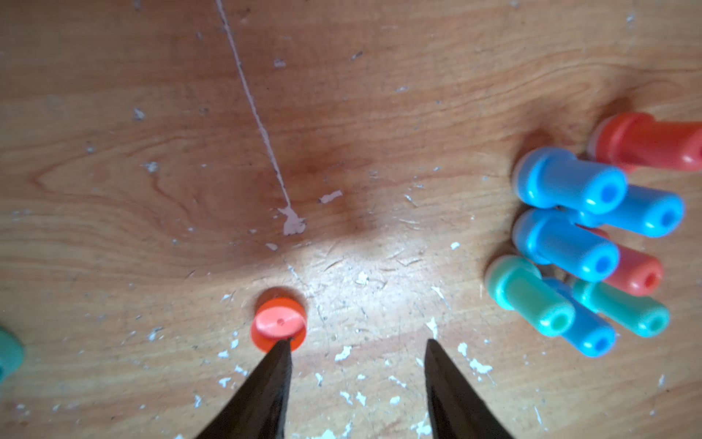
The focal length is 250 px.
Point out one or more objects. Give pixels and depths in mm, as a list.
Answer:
- loose red cap [279,323]: 121 mm

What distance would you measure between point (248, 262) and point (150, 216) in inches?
1.67

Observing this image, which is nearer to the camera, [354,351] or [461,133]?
[461,133]

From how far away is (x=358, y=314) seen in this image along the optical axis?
131 millimetres

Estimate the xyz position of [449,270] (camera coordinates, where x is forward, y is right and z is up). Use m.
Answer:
(0.131, 0.050, -0.029)

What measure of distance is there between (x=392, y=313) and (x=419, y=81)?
0.107 metres

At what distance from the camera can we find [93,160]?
3.67 inches

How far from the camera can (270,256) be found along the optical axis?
11.4cm

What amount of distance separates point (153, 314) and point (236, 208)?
6.3cm

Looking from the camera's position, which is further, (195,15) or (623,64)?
(623,64)

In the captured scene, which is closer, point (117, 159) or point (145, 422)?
point (117, 159)

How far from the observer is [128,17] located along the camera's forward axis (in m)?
0.083

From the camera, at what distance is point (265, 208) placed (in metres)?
0.108

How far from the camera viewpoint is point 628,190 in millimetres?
104

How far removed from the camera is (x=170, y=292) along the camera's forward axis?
112 millimetres

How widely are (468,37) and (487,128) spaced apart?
0.036 metres

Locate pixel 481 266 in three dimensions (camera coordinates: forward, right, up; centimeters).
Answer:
(13.4, 6.9, -2.7)

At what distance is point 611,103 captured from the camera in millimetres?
119
